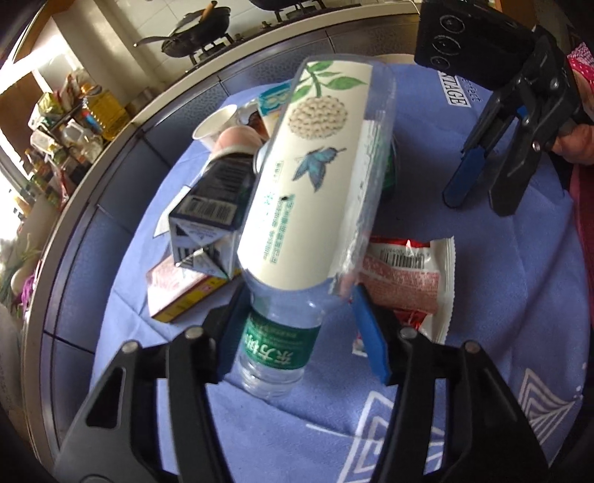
Point (187, 181) sits 0.305 metres from the camera.
As the crow flies, point (330, 293) to point (128, 162) is 0.825 metres.
The range offset of point (128, 162) beyond point (109, 225) is 0.110 metres.
Checking point (177, 168) against point (199, 345), the one with less depth is point (199, 345).
The distance from point (290, 262) to point (177, 168) is 0.364 metres.
In this image, the depth of point (330, 293) is roughly 0.094 metres.
The Euclidean distance from point (109, 225) to point (199, 345) measures 0.652 metres.
